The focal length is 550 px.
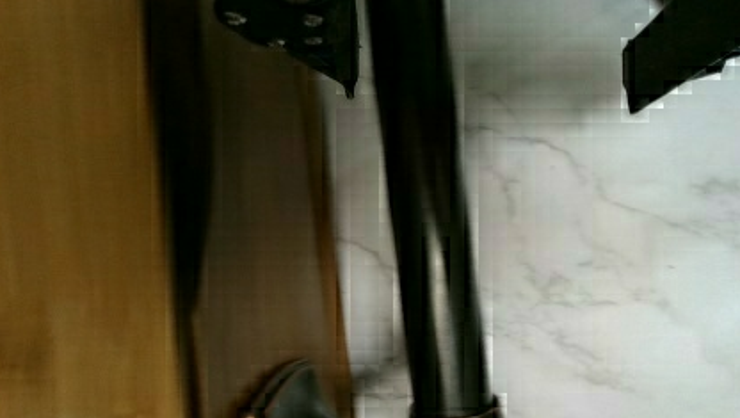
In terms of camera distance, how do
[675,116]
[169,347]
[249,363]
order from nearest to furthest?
[169,347] < [249,363] < [675,116]

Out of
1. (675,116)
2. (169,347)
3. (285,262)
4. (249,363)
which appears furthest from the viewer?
(675,116)

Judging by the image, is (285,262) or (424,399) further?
(285,262)

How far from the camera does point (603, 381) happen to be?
8.35 inches

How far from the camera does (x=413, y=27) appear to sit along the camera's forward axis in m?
0.139

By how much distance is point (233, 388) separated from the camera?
131 millimetres

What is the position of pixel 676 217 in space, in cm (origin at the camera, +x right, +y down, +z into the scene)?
(11.6, 0.3, 20.6)

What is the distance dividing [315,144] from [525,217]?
0.088m

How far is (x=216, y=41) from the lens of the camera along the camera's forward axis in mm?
141

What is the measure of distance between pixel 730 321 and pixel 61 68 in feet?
0.747

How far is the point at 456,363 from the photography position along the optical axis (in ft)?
0.463

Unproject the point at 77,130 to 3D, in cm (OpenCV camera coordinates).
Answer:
(-5.9, -1.6, 11.1)

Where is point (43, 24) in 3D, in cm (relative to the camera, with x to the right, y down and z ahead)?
(-6.7, -3.8, 11.3)

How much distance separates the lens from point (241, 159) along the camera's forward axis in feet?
0.486

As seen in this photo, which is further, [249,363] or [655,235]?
[655,235]

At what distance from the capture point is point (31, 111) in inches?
4.48

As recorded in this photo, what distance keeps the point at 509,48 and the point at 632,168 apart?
0.217 feet

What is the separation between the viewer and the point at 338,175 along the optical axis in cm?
23.0

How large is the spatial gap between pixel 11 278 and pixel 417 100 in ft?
0.325

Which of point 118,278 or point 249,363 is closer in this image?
point 118,278

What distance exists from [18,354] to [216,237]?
1.80 inches

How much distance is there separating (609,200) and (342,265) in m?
0.109

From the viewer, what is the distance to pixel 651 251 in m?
0.208
